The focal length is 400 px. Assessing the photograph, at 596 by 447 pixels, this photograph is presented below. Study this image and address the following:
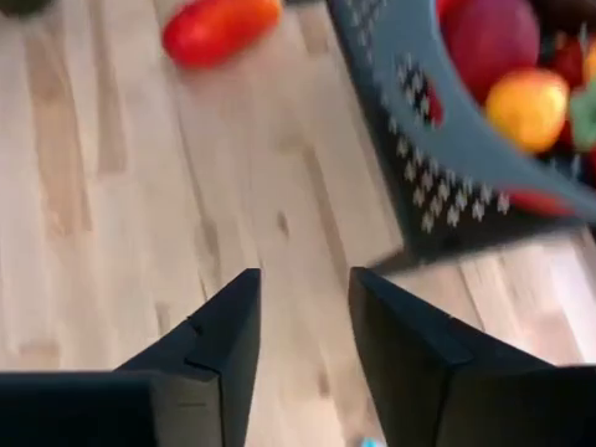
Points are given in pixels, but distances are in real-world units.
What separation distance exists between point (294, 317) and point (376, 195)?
0.14 m

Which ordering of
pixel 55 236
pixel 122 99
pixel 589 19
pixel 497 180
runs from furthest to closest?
pixel 122 99, pixel 55 236, pixel 589 19, pixel 497 180

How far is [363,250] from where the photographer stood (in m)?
0.37

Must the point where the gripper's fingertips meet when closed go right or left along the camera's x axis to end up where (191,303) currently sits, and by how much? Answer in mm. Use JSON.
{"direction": "left", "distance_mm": 98}

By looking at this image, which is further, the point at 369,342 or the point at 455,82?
the point at 455,82

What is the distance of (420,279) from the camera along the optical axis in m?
0.37

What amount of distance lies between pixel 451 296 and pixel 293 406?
0.17 m

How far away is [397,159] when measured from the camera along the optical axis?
0.25 meters

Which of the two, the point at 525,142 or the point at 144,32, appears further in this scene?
the point at 144,32

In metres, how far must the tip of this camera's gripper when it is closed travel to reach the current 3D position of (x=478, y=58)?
0.13

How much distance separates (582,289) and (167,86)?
1.425 feet

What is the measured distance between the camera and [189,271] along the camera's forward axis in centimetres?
35.7

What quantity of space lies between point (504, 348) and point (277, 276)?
0.987ft

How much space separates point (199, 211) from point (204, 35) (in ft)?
0.53

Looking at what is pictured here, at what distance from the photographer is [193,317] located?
0.246 feet

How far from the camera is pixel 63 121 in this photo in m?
0.38

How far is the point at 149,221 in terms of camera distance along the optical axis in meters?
0.36

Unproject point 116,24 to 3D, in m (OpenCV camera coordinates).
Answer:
(-0.190, -0.208, 0.408)

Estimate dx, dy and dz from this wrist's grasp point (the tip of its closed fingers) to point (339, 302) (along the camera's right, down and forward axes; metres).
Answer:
(0.032, 0.051, 0.250)

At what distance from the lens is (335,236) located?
1.222 ft

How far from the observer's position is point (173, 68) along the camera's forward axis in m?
0.40

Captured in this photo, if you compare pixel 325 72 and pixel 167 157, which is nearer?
pixel 167 157

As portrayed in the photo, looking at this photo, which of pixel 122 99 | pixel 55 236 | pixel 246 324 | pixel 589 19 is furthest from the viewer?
pixel 122 99

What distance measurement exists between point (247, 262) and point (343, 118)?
16.9cm

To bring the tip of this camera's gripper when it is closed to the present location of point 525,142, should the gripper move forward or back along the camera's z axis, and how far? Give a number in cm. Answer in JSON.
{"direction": "forward", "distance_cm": 5.7}

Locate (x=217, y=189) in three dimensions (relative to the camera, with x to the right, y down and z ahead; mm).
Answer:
(-75, -32, 375)

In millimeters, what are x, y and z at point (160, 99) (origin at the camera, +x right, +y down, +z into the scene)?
(-136, -122, 392)
